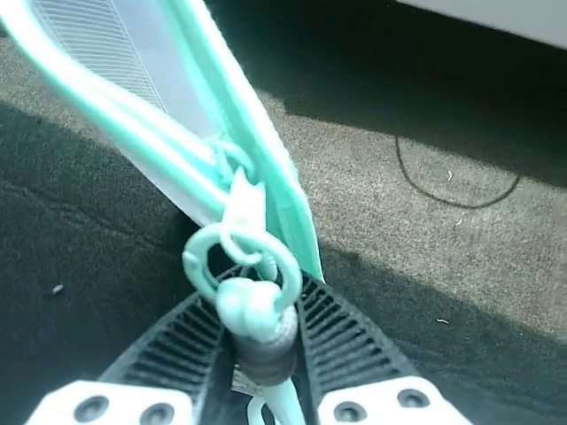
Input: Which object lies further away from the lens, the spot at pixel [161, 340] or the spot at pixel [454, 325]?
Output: spot at pixel [454, 325]
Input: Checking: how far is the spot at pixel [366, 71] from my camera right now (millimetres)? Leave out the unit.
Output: 341
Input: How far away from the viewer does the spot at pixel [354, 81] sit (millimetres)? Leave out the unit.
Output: 336
